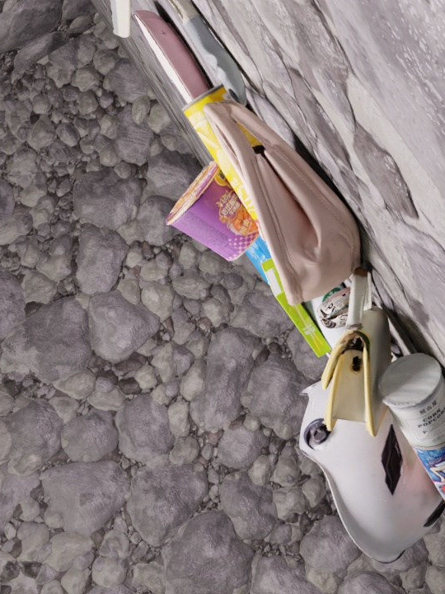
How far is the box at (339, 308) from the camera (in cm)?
102.6
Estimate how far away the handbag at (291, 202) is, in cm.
81.0
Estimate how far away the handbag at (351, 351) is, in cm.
84.8
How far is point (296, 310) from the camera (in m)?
1.151
